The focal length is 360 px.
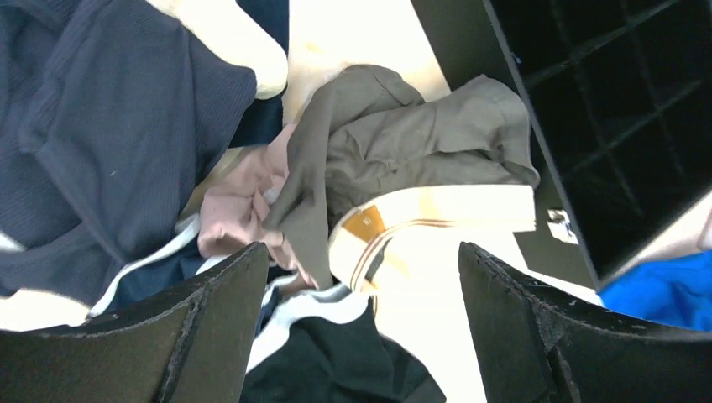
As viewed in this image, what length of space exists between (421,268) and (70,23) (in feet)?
0.964

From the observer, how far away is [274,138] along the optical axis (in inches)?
10.27

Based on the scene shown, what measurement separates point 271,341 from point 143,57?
19.0 cm

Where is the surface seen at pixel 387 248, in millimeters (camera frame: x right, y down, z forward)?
(22, 41, 313)

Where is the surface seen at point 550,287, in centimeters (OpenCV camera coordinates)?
(5.0, 2.3, 9.5)

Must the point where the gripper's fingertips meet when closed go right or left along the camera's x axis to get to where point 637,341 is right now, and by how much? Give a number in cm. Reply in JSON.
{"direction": "right", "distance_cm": 3.9}

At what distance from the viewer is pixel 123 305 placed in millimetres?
221

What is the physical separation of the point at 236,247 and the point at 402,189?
0.418 feet

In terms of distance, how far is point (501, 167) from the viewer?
28.4 cm

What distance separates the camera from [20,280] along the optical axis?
0.222 meters

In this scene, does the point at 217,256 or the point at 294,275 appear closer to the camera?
the point at 217,256

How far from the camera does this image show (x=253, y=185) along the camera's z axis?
259mm

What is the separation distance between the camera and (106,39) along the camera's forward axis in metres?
0.194

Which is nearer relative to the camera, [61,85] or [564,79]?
[61,85]

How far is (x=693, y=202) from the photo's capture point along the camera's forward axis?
334 mm

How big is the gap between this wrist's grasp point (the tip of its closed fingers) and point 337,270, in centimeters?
11.1

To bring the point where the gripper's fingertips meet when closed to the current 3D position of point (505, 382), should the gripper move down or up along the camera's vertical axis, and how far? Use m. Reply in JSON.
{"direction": "down", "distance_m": 0.031}

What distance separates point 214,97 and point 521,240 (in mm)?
297

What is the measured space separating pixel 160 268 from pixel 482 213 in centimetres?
22.6

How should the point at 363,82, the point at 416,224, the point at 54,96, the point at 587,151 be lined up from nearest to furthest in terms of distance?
1. the point at 54,96
2. the point at 363,82
3. the point at 416,224
4. the point at 587,151

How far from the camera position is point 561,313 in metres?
0.075

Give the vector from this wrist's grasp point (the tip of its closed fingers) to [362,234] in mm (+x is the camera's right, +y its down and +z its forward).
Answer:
(0, 4, 109)

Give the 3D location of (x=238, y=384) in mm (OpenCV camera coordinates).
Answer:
(-39, 58, 115)

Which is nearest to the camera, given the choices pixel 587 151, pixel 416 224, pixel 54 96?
pixel 54 96

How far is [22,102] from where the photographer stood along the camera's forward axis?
202 mm

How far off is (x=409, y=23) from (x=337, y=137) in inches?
5.38
